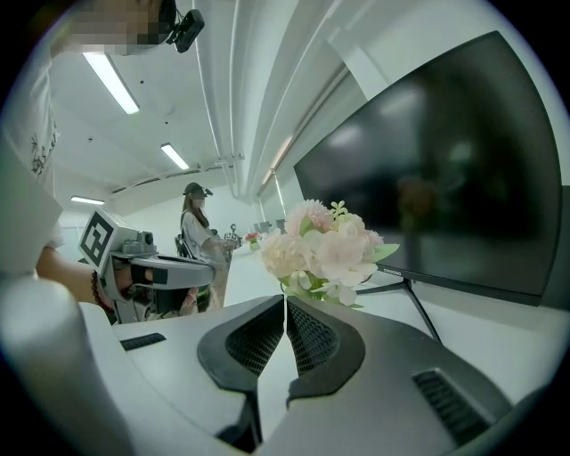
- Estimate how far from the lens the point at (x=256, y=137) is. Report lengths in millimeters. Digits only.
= 1314
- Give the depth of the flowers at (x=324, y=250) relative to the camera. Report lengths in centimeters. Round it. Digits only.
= 12
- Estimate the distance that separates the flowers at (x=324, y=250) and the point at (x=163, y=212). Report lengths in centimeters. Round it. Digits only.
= 506
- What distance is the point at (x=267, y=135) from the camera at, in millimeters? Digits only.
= 1268
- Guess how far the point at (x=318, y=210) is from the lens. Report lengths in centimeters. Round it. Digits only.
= 15
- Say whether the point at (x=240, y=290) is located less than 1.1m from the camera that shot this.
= yes
